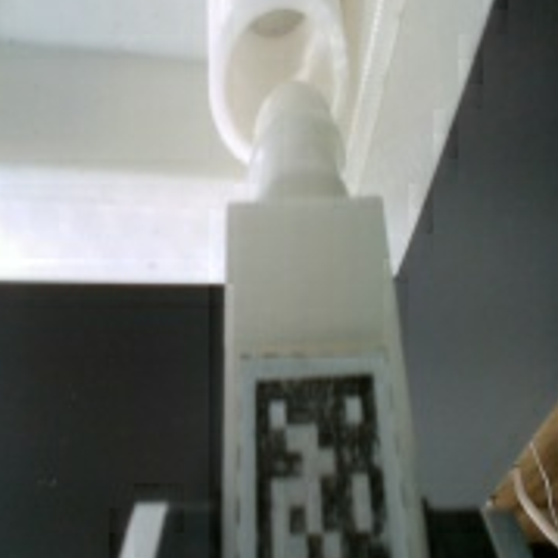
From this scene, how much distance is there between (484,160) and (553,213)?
1.64 inches

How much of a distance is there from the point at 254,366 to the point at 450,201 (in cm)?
13.4

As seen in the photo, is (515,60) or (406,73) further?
(515,60)

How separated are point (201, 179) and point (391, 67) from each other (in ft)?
0.17

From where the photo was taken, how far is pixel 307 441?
71mm

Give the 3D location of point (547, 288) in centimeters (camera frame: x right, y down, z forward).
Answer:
(12.2, 0.2, 22.2)

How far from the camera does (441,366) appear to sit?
246 millimetres

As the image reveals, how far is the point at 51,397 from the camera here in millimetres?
225

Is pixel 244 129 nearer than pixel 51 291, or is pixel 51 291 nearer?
pixel 244 129

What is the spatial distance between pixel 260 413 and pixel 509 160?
14.2cm

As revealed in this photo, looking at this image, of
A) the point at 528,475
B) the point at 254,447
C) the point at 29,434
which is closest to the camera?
the point at 254,447

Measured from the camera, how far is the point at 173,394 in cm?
23.4

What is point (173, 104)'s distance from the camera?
136mm

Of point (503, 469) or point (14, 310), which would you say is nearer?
point (14, 310)

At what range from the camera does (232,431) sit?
0.236ft

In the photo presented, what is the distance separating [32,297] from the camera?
0.19 meters

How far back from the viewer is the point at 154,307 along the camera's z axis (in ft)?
0.66

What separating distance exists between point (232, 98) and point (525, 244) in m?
0.14

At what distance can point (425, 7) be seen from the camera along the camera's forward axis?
0.11 meters

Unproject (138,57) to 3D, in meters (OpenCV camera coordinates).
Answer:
(-0.039, -0.035, 0.139)

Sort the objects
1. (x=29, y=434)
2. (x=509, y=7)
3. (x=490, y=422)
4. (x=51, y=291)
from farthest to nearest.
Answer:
1. (x=490, y=422)
2. (x=29, y=434)
3. (x=51, y=291)
4. (x=509, y=7)

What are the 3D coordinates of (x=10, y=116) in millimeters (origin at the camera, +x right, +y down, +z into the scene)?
(-67, -23, 126)

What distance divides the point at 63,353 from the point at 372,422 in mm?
172
